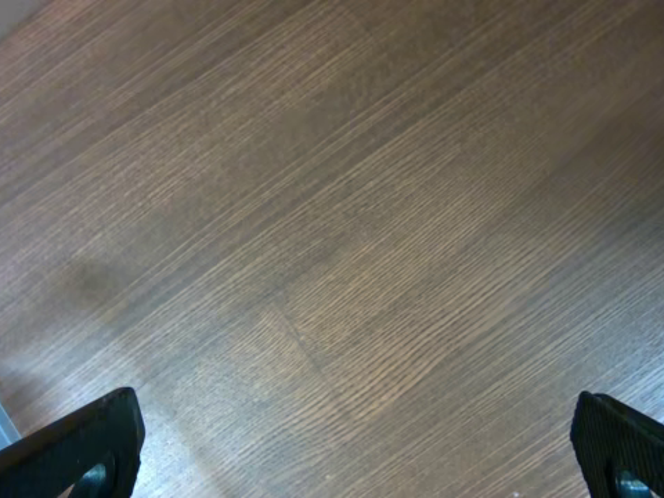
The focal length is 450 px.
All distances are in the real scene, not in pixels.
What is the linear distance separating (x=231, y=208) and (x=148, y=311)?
0.092m

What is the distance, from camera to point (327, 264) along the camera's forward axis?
30.8 cm

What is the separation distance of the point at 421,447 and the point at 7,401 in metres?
0.287

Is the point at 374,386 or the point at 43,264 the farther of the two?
the point at 43,264

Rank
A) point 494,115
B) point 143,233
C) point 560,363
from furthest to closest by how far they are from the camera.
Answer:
point 143,233
point 494,115
point 560,363

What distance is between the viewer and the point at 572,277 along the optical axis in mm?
285

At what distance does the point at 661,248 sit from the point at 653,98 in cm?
10.3

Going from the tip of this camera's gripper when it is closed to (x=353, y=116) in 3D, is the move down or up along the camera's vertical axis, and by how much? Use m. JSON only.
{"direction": "up", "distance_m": 0.128}

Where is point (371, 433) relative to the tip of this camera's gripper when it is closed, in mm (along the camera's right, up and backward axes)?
(19, -87, -198)

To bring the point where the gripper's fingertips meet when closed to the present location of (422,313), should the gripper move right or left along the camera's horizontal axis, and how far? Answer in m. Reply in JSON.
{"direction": "right", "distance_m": 0.053}

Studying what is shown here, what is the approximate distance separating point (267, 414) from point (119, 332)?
118 millimetres

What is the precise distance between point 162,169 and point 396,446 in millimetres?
250

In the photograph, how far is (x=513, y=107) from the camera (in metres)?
0.301

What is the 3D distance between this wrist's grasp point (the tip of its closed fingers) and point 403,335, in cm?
20.7

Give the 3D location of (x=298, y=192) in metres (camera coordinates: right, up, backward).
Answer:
(-0.023, 0.039, -0.316)

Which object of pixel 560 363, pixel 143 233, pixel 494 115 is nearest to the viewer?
pixel 560 363

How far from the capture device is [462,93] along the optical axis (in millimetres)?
308

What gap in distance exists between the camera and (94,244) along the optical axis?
0.332 meters

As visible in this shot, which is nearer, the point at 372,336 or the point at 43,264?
the point at 372,336

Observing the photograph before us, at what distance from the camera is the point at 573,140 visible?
29.3 cm

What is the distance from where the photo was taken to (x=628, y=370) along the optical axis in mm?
274

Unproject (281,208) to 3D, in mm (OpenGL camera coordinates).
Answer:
(-34, 28, -317)

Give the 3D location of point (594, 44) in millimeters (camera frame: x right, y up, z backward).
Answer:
(184, 143, -298)

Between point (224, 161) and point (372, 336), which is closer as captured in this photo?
point (372, 336)

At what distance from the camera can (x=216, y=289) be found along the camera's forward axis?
317mm

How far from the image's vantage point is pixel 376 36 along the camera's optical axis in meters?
0.320

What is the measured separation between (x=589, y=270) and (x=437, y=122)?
14.3 centimetres
